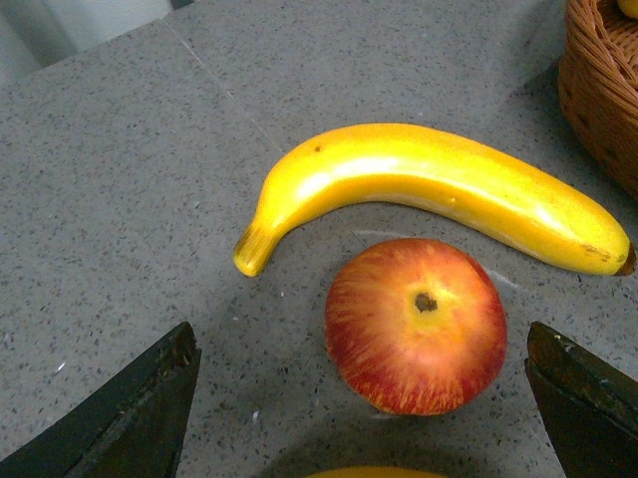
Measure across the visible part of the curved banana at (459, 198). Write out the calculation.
Real span ≈ 16.0 cm
Endpoints: (259, 200), (589, 198)
Apparent span = √((589 − 259)² + (200 − 198)²) = 330 px
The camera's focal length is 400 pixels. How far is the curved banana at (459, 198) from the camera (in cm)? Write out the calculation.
Depth = focal length × real span / apparent span = 400 × 16.0 / 330 = 19.4 cm
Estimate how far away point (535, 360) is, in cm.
9.5
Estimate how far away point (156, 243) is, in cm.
21.6
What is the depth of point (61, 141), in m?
0.25
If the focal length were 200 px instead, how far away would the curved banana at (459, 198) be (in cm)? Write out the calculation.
Depth = focal length × real span / apparent span = 200 × 16.0 / 330 = 9.7 cm
